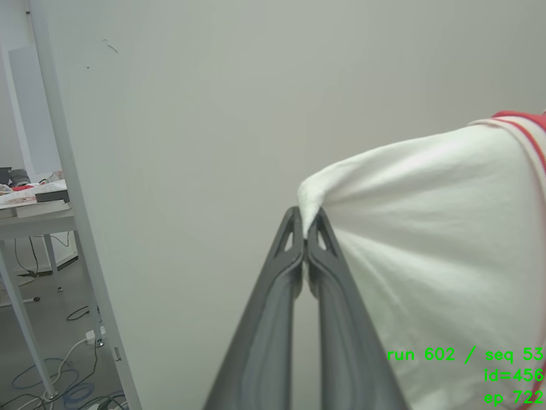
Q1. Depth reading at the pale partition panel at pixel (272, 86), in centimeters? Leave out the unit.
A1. 49.1

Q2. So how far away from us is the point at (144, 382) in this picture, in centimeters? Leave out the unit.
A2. 64.8

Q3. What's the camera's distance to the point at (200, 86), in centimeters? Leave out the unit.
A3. 48.5

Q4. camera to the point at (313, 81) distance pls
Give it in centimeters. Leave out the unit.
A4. 49.4

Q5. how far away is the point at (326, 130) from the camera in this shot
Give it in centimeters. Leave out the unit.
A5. 51.8

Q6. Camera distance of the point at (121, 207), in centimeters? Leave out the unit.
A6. 53.6

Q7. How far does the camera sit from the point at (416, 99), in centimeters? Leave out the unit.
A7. 50.8

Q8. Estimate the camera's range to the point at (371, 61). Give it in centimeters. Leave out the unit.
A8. 48.8

